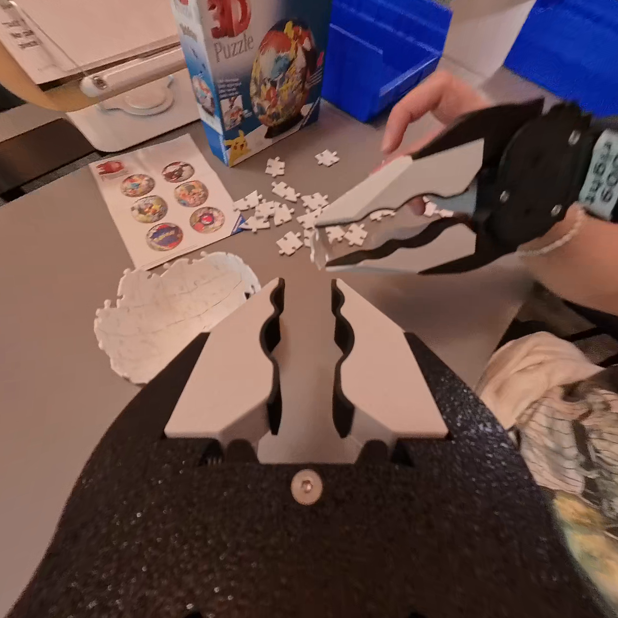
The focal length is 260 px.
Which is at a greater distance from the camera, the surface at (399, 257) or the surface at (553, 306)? The surface at (553, 306)
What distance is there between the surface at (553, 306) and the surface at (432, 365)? Around 151.5 cm
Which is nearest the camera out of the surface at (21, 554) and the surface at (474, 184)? The surface at (474, 184)
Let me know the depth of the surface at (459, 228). Around 16.8 cm
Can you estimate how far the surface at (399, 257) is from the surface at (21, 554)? Around 37.2 cm
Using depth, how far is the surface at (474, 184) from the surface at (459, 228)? Around 3.2 cm
